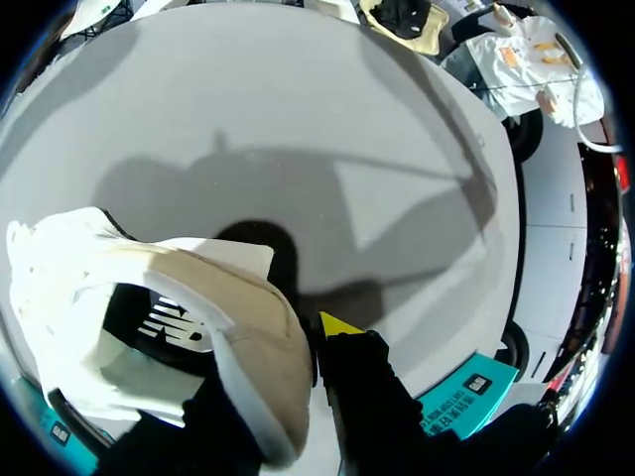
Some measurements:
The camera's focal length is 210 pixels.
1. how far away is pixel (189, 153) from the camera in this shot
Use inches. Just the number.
5.3
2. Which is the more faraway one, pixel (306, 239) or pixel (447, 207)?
pixel (447, 207)
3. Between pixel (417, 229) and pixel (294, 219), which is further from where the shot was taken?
pixel (417, 229)
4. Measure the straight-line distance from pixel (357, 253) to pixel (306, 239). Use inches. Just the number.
2.0
